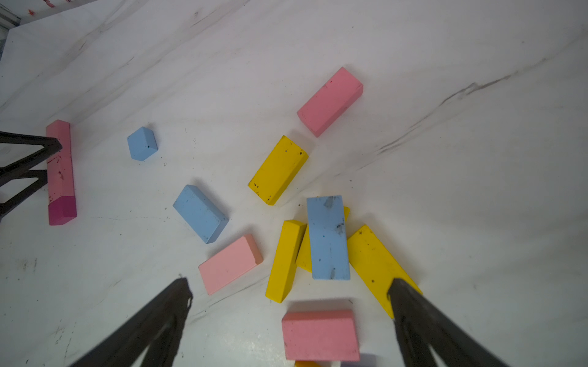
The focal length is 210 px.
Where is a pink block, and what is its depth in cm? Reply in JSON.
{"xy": [319, 333], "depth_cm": 16.8}
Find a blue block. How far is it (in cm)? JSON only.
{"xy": [328, 238], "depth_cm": 16.3}
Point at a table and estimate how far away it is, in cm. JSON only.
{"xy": [446, 47], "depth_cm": 19.0}
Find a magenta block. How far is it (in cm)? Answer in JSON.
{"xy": [62, 211], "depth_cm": 27.9}
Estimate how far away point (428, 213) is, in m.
0.173
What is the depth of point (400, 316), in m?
0.088
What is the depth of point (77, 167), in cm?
30.8
